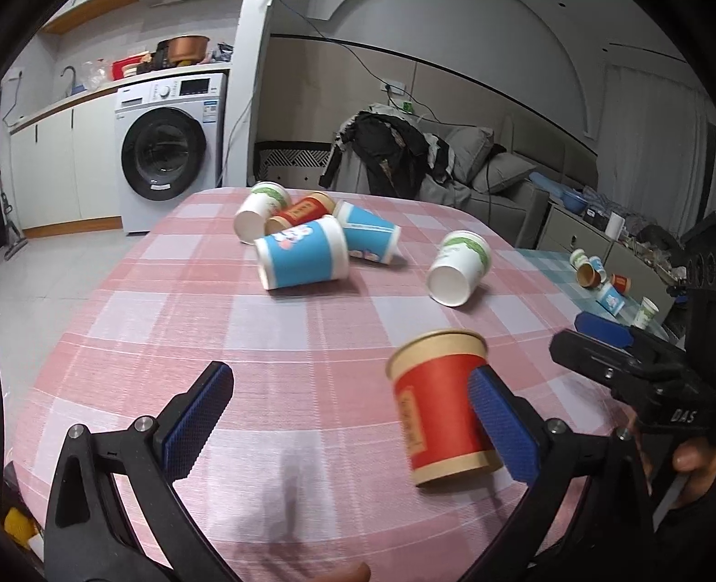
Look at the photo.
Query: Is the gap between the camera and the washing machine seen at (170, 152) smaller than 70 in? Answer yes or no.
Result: Yes
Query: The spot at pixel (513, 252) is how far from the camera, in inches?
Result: ~19.9 in
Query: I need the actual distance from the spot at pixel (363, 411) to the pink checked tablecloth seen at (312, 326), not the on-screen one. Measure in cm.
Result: ~10.1 cm
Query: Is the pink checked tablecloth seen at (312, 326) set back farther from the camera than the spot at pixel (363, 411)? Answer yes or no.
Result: Yes
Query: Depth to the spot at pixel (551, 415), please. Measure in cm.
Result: ~19.7 cm
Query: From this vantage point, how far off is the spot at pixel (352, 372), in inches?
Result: ~8.8 in
